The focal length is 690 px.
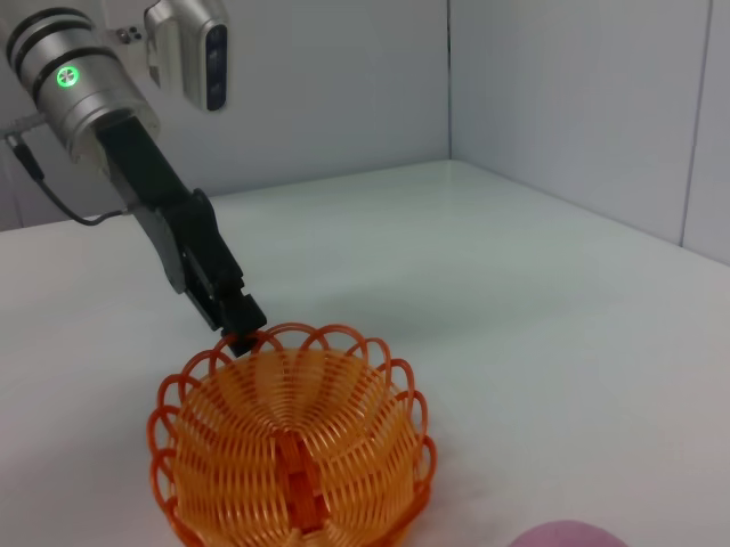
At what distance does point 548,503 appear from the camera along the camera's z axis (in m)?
0.31

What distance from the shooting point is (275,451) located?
0.35 m

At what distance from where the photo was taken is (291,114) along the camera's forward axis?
81.2 centimetres

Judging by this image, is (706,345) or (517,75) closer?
(706,345)

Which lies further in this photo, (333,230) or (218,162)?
(218,162)

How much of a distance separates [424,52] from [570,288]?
1.422 ft

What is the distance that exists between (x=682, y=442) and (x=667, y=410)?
0.090 feet

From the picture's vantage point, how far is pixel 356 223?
0.69 metres

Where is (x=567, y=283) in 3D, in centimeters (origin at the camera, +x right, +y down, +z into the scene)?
(14.9, 0.6, 52.9)

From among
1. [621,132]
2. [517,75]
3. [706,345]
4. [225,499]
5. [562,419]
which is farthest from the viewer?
[517,75]

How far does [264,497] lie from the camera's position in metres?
0.31

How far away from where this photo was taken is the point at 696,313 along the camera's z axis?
47.2 centimetres

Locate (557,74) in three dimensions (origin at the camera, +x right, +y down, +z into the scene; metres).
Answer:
(0.180, -0.196, 0.678)

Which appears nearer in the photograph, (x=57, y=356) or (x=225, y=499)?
(x=225, y=499)

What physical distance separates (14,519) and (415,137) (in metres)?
0.66

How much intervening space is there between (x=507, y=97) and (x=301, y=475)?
1.817 ft

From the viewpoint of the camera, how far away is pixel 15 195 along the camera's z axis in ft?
3.58

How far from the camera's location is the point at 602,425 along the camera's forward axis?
1.196 feet

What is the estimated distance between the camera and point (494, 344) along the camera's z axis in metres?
0.45

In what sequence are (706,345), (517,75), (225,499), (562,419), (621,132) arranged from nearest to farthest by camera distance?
1. (225,499)
2. (562,419)
3. (706,345)
4. (621,132)
5. (517,75)

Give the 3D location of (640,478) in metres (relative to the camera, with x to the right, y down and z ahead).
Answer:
(0.125, 0.095, 0.326)

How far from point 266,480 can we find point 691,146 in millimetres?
423

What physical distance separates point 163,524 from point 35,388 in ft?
0.56
